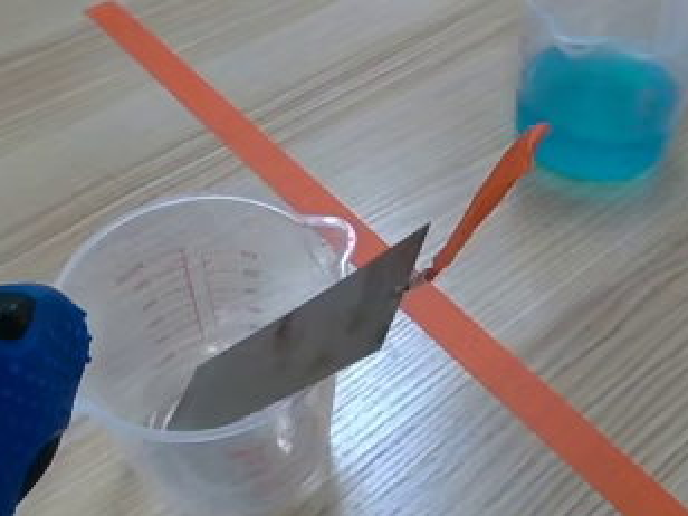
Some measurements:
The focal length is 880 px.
> Is the spot at <653, 224> nearer than 20 inches to the camera or not?
A: Yes
B: No
A
> As seen in the photo, which lies farther from the camera: the spot at <150, 220> or the spot at <77, 137>?
A: the spot at <150, 220>
B: the spot at <77, 137>
B
> Kindly provide the distance between the spot at <472, 188> and the spot at <653, 224>.
A: 2.2 inches
B: 3.4 inches
B
> Please give distance of the spot at <499, 425> from the spot at <150, 220>.
A: 0.7 inches
B: 1.5 inches
C: 3.0 inches
D: 6.0 inches
D
> the spot at <472, 188> vs the spot at <499, 425>, which is further away
A: the spot at <472, 188>
B: the spot at <499, 425>
A
> How far is the spot at <333, 463> from where the picture was taken?
A: 7.6 inches
B: 13.0 inches
C: 4.5 inches
D: 22.1 inches
B
